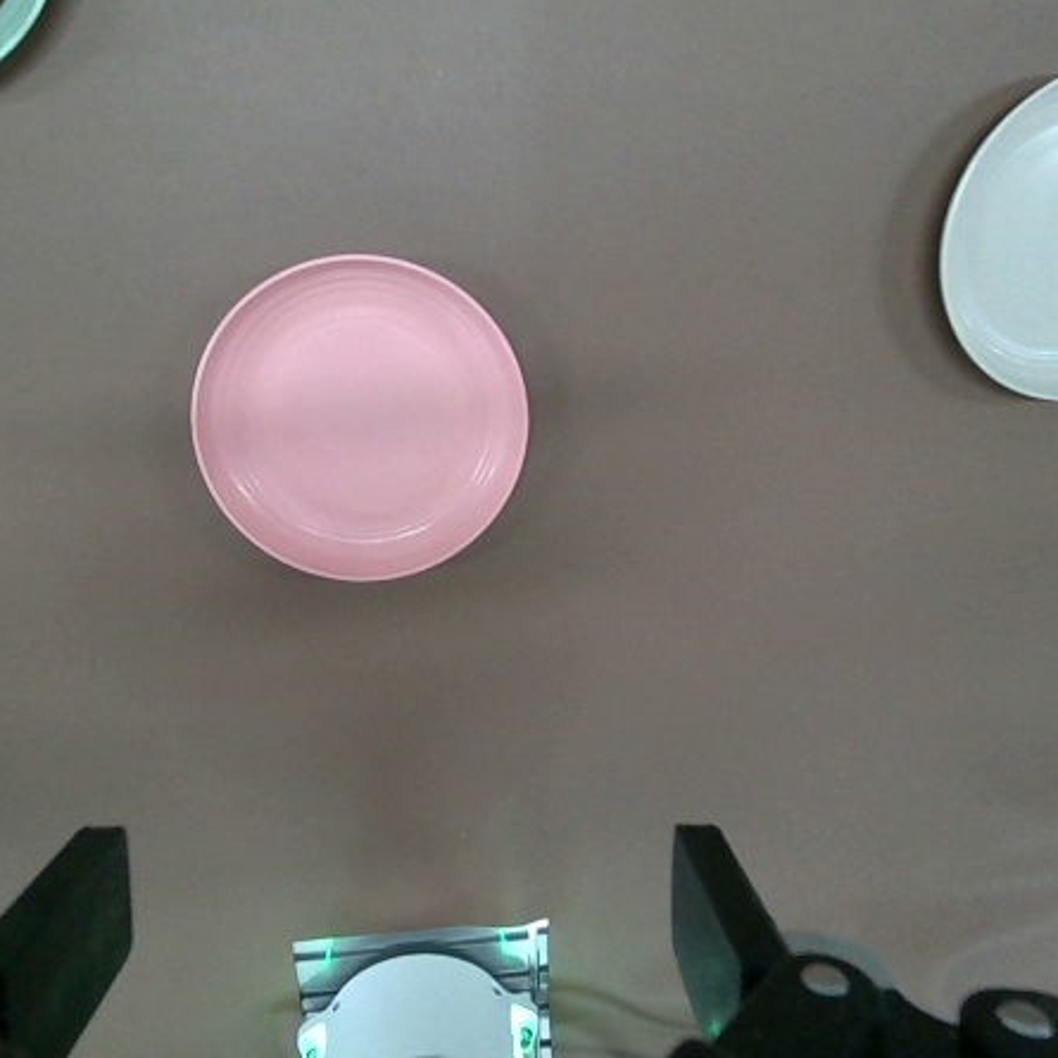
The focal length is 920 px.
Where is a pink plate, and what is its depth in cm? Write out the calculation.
Position in the image: (362, 402)
Edge pixels: (193, 417), (526, 417)
Size in pixels = 526 - 193 = 333 px
Real size ≈ 19.7 cm
Distance = focal length * real size / size in pixels = 920 * 19.7 / 333 = 54.4 cm
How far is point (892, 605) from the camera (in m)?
0.638
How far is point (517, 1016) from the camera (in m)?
0.706
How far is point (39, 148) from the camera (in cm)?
50.5
